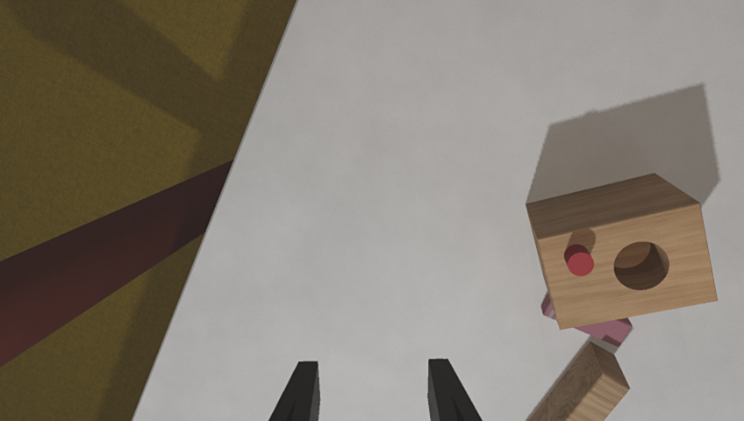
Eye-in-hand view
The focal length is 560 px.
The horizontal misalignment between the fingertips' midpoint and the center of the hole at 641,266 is 11.2 cm.
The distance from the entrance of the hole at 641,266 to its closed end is 3.2 cm.
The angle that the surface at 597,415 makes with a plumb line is 90°.
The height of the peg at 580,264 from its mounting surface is 1.3 cm.
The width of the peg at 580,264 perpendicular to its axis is 1.2 cm.
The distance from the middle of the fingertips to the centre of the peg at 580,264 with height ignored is 8.1 cm.
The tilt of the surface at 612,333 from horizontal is 0°.
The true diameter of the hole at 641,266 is 2.6 cm.
